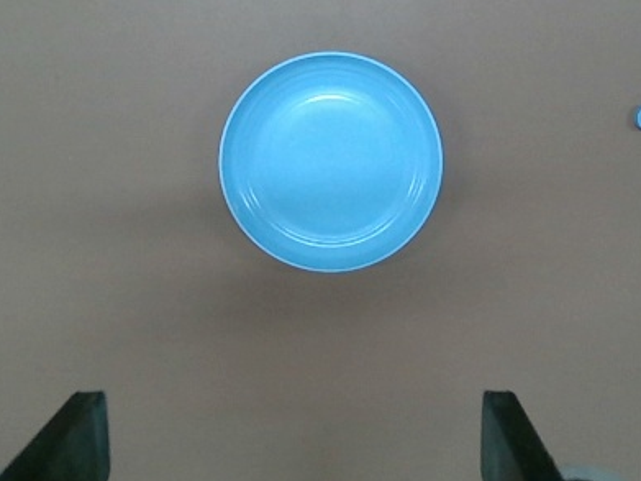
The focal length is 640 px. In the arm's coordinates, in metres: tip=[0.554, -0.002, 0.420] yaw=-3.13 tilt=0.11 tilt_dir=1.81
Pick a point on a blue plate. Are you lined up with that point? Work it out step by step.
Blue plate: at (328, 156)
Going straight down, the gripper lands at: (313, 144)
Error right in the picture ≈ 0.013 m
Error up in the picture ≈ -0.011 m
Picture right, in the arm's axes = (cos(yaw), sin(yaw)) = (cos(-3.13), sin(-3.13)) = (-1.000, -0.012)
Picture up, in the arm's axes = (-sin(yaw), cos(yaw)) = (0.012, -1.000)
Move = error right × picture right + error up × picture up = 0.013 × (-1.000, -0.012) + (-0.011) × (0.012, -1.000) = (-0.013, 0.011) m
Target = tip + move = (0.554, -0.002) + (-0.013, 0.011) = (0.541, 0.009) m
Distance to move = √((-0.013)² + 0.011²) = 0.017 m
Lined up (within 0.02 m)? 0.017 < 0.02, so yes
